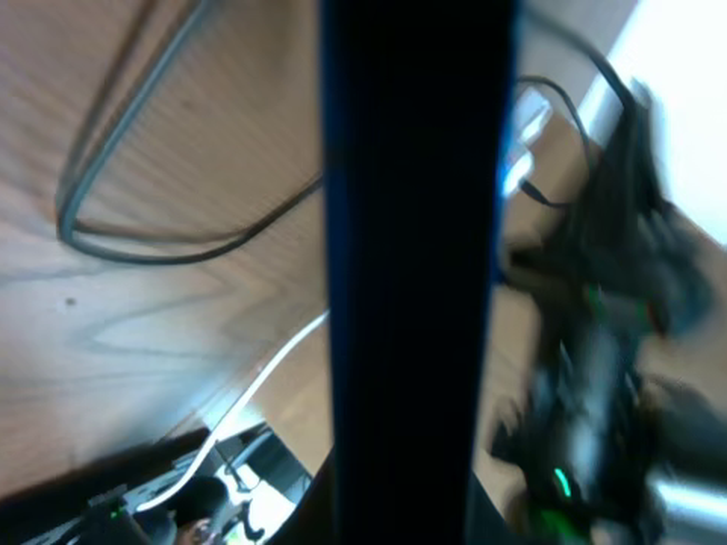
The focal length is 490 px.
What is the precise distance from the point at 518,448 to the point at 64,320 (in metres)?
0.237

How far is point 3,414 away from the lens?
0.248 meters

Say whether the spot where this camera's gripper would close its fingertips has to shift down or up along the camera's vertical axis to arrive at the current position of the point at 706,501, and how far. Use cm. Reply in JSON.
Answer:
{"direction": "down", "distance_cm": 7.7}

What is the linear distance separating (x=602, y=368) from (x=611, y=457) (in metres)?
0.054

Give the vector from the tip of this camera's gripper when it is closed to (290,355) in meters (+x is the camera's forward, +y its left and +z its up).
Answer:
(0.553, 0.100, -0.073)

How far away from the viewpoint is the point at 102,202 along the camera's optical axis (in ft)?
0.607

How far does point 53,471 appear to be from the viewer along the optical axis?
0.353 metres

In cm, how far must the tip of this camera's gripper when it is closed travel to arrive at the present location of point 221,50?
14.2

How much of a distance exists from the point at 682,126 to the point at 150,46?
2.485 ft

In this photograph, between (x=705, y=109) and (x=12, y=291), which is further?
(x=705, y=109)

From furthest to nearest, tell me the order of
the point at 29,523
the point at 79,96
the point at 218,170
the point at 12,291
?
the point at 29,523 > the point at 218,170 > the point at 12,291 > the point at 79,96

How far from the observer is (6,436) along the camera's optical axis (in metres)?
0.268

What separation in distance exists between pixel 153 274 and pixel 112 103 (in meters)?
0.112

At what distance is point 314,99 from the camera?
0.759 feet

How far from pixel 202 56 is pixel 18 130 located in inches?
2.28

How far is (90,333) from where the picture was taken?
0.815 feet

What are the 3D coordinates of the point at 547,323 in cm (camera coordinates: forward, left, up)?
(24.1, -9.3, -2.6)

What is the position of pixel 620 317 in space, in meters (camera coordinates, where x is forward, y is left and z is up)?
(0.212, -0.115, -0.020)

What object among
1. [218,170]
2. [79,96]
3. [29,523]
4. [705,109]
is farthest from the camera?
[705,109]

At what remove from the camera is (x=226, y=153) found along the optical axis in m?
0.216

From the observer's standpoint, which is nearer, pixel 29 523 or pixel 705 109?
pixel 29 523

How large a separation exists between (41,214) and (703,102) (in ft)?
2.407

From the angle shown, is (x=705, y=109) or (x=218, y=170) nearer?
(x=218, y=170)

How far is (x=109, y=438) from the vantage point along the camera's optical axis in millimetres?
387

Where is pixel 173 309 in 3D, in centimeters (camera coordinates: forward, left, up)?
(29.5, 11.0, -2.2)

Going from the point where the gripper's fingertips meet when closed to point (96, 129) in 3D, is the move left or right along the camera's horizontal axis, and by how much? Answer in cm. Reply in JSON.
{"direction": "left", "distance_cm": 8.9}

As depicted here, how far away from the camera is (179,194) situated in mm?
214
